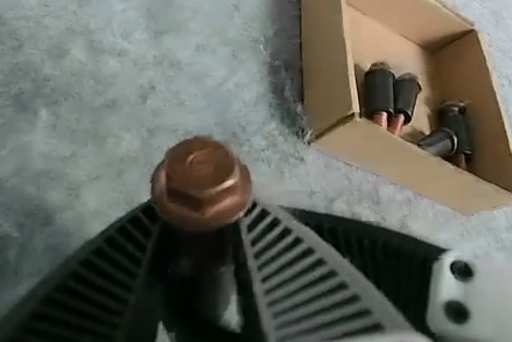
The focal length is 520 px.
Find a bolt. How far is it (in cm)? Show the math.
Location: (200, 183)
Edges: (165, 152), (234, 221)
Apparent size = sqrt((234 - 165)^2 + (221 - 152)^2) = 98 px
Real size: about 2.2 cm
Depth = focal length * real size / apparent size = 520 * 2.2 / 98 = 11.7 cm
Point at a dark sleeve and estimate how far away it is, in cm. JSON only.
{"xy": [200, 273], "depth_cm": 12.3}
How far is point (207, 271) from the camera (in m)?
0.12
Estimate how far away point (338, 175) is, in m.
0.28
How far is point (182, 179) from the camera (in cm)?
11.4
